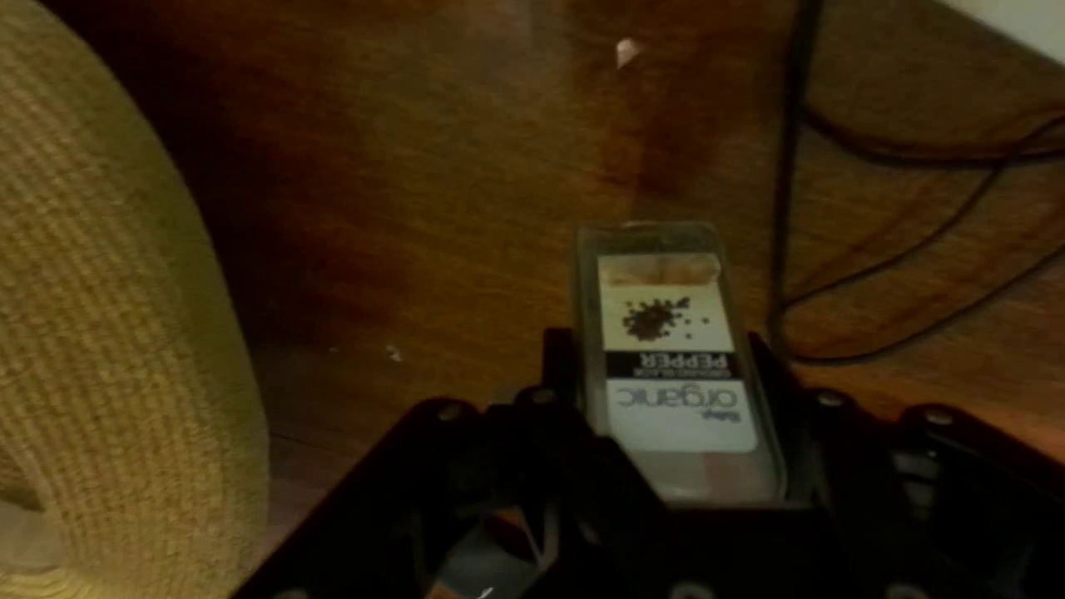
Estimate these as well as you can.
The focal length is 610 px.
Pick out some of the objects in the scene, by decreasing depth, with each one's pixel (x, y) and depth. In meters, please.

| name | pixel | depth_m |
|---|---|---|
| yellow woven straw hat | [133, 458] | 0.196 |
| black cable | [806, 25] | 0.182 |

